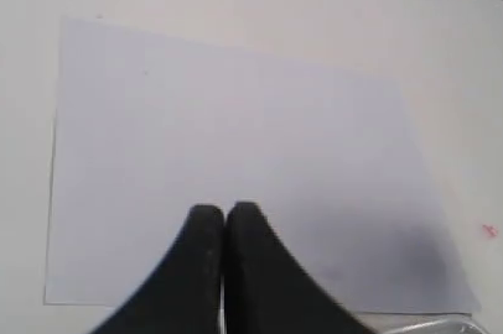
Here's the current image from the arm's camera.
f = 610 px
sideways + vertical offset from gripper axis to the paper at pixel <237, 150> To center the paper at pixel <237, 150> on the tool axis, the gripper moves 10 mm to the right and 123 mm down.
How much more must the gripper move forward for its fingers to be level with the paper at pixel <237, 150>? Moving straight along its axis, the tool tip reaches the level of the paper at pixel <237, 150> after 331 mm.
